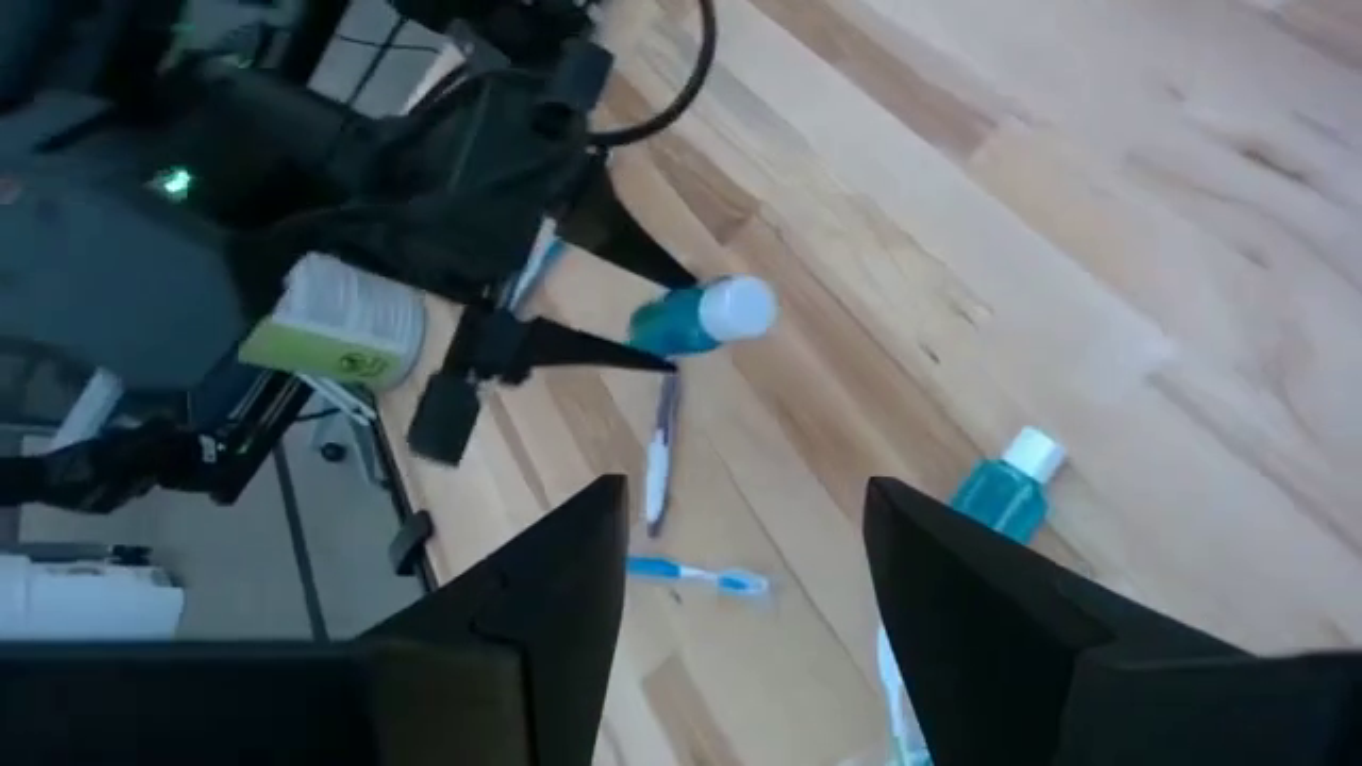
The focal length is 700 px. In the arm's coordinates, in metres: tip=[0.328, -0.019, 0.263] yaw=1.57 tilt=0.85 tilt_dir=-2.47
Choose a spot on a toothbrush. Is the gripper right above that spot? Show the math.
Toothbrush: pixel (735, 581)
Where the gripper would land: (1044, 555)
Error right in the image: about -0.161 m
Error up in the image: about -0.013 m
Image right, in the arm's axes = (cos(yaw), sin(yaw)) = (cos(1.57), sin(1.57)) = (0.001, 1.000)
Image up, in the arm's axes = (-sin(yaw), cos(yaw)) = (-1.000, 0.001)
Move = error right * image right + error up * image up = -0.161 * (0.001, 1.000) + (-0.013) * (-1.000, 0.001) = (0.013, -0.161) m
New position = tip + move = (0.328, -0.019) + (0.013, -0.161) = (0.341, -0.180) m
Length of the move = sqrt(0.013^2 + (-0.161)^2) = 0.162 m
Lined up (within 0.02 m)? 0.162 >= 0.02, so no
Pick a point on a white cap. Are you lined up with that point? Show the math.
White cap: pixel (1033, 454)
Where the gripper would land: (1044, 555)
Error right in the image: about 0.003 m
Error up in the image: about 0.045 m
Image right, in the arm's axes = (cos(yaw), sin(yaw)) = (cos(1.57), sin(1.57)) = (0.001, 1.000)
Image up, in the arm's axes = (-sin(yaw), cos(yaw)) = (-1.000, 0.001)
Move = error right * image right + error up * image up = 0.003 * (0.001, 1.000) + 0.045 * (-1.000, 0.001) = (-0.045, 0.003) m
New position = tip + move = (0.328, -0.019) + (-0.045, 0.003) = (0.283, -0.016) m
Length of the move = sqrt((-0.045)^2 + 0.003^2) = 0.045 m
Lined up (within 0.02 m)? 0.045 >= 0.02, so no
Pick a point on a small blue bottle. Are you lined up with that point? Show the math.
Small blue bottle: pixel (1001, 496)
Where the gripper would land: (1044, 555)
Error right in the image: about -0.013 m
Error up in the image: about 0.026 m
Image right, in the arm's axes = (cos(yaw), sin(yaw)) = (cos(1.57), sin(1.57)) = (0.001, 1.000)
Image up, in the arm's axes = (-sin(yaw), cos(yaw)) = (-1.000, 0.001)
Move = error right * image right + error up * image up = -0.013 * (0.001, 1.000) + 0.026 * (-1.000, 0.001) = (-0.026, -0.013) m
New position = tip + move = (0.328, -0.019) + (-0.026, -0.013) = (0.302, -0.032) m
Length of the move = sqrt((-0.026)^2 + (-0.013)^2) = 0.029 m
Lined up (within 0.02 m)? 0.029 >= 0.02, so no
